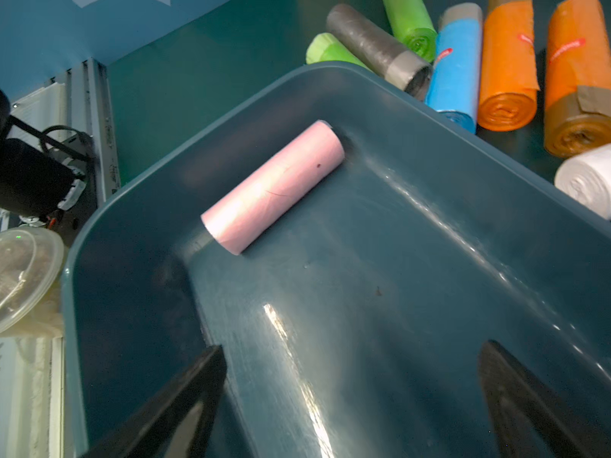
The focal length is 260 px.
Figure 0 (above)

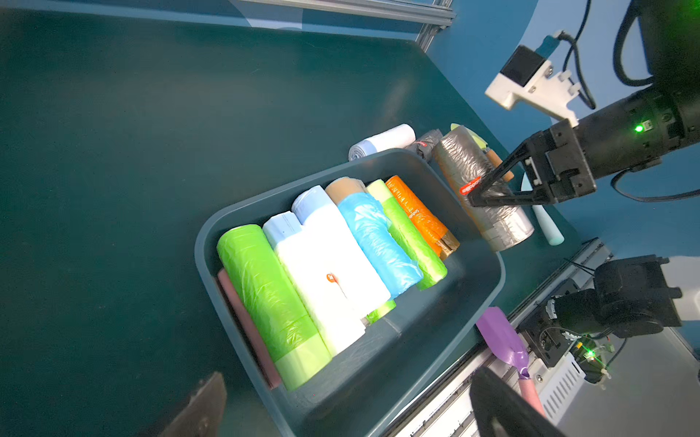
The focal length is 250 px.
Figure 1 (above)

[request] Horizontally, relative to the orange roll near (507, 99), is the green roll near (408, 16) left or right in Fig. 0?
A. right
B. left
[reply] B.
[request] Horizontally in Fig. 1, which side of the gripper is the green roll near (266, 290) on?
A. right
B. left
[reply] B.
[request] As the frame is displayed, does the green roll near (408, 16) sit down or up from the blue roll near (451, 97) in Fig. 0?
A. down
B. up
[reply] B.
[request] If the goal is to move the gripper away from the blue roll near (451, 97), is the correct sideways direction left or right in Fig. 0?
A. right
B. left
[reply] B.
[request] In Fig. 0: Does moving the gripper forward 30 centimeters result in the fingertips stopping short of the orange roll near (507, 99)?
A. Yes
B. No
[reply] B.
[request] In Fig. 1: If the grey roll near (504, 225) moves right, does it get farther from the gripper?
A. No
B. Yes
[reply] B.
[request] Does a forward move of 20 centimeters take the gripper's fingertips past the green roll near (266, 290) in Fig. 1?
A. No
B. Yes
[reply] B.
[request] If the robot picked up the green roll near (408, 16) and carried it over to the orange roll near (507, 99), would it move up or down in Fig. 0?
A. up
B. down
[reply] B.
